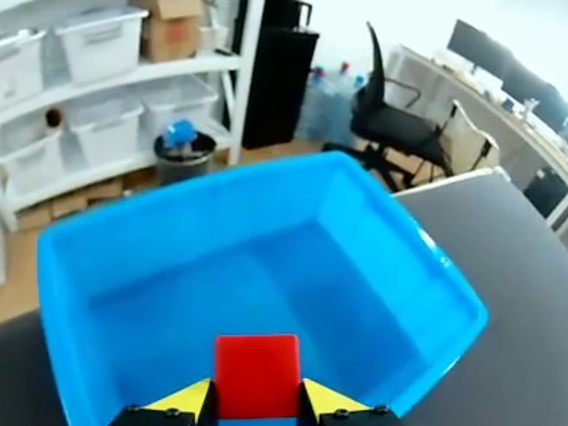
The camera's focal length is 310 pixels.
For pixel (117, 327) and pixel (325, 10), which is farther from the camera?
Pixel (325, 10) lies farther out.
Now find how far pixel (177, 416) is from pixel (255, 103).
They're about 155.1 centimetres apart.
I'm trying to figure out if pixel (16, 150) or pixel (255, 103) is closer to the camera. Which?
The closer one is pixel (16, 150).
What's the z-distance of pixel (505, 381) from the camera?
Approximately 20.2 centimetres.
what is distance of pixel (177, 416) to the camera
Depth: 7.2 centimetres.
